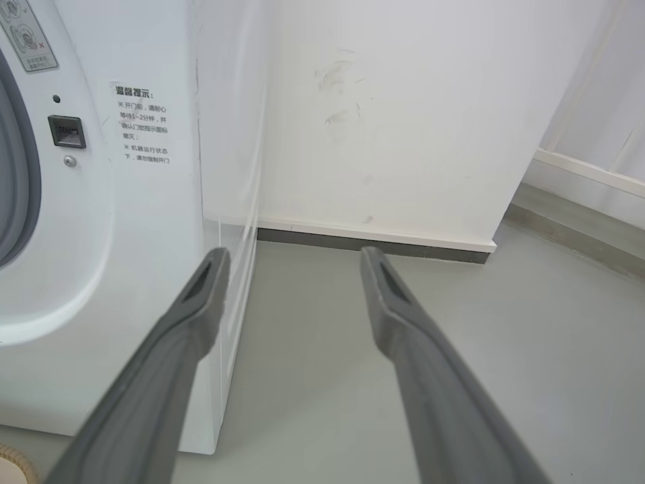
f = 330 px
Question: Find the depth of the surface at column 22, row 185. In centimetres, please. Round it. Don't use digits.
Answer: Twenty-four centimetres

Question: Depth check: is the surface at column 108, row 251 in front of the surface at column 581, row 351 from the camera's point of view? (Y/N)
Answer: Y

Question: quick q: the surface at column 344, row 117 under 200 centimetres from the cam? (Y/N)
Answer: Y

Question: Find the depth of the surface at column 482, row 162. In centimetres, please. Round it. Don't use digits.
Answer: Eighty-seven centimetres

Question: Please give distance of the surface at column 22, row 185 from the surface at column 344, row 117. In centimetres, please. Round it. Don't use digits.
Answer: Sixty-eight centimetres

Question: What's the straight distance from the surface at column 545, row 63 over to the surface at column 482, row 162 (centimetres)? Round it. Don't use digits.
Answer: Twenty-four centimetres

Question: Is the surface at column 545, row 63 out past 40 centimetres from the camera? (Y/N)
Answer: Y

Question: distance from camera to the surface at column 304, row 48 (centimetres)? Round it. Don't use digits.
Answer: Seventy-one centimetres

